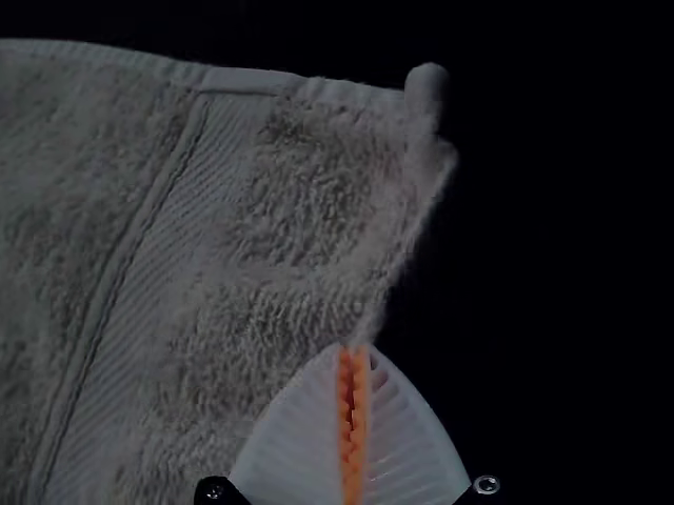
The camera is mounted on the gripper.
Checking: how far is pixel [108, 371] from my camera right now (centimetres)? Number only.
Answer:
13.7
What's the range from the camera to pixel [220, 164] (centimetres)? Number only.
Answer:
15.3
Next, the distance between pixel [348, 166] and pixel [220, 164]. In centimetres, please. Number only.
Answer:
3.5
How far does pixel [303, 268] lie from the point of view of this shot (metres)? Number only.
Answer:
0.139
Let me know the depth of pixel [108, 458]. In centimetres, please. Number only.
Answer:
12.9
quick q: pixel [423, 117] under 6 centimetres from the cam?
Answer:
No
